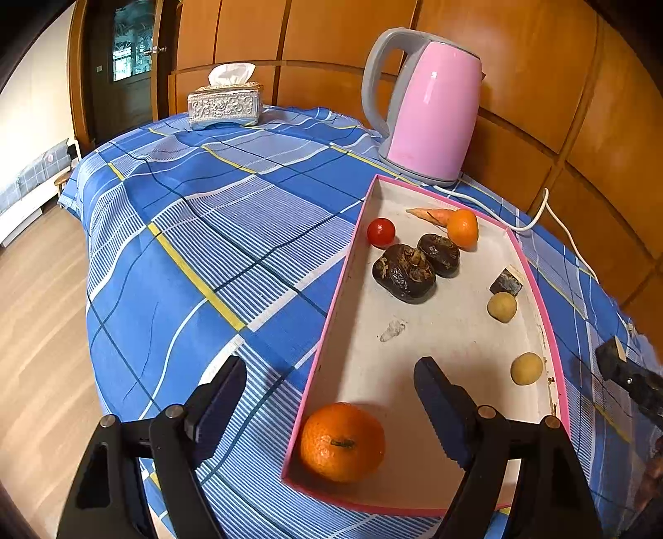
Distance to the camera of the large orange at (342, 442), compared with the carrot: closer.
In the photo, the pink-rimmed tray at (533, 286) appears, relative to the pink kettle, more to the right.
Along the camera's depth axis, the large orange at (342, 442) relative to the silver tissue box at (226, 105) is closer.
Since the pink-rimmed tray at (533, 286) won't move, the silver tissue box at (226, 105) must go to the right in the image to meet it.
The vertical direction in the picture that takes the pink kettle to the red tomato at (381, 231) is down.
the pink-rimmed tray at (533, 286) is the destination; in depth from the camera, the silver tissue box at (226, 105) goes closer
